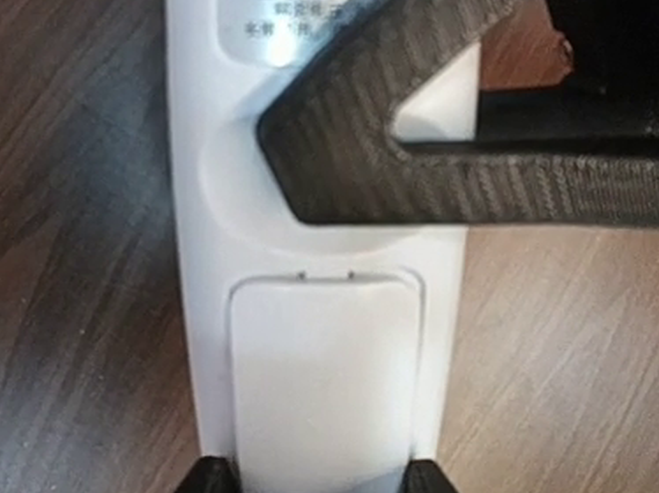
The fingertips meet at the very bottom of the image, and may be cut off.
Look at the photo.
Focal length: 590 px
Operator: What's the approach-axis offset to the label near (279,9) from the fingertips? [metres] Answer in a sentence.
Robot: The approach depth from the fingertips to the label near (279,9) is about 0.007 m.
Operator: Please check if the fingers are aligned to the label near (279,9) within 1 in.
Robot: no
